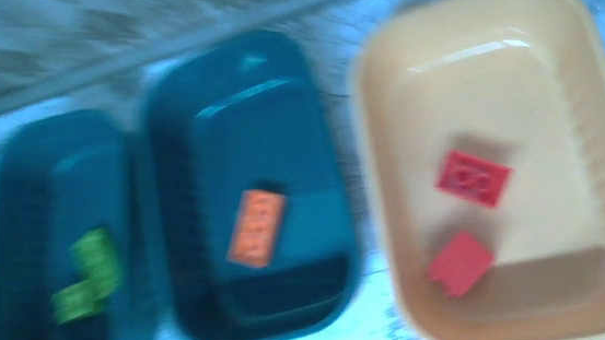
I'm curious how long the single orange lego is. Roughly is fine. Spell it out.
Seven centimetres
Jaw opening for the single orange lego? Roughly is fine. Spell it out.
Four centimetres
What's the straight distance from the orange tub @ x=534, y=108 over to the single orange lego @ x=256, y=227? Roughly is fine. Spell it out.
Twenty-five centimetres
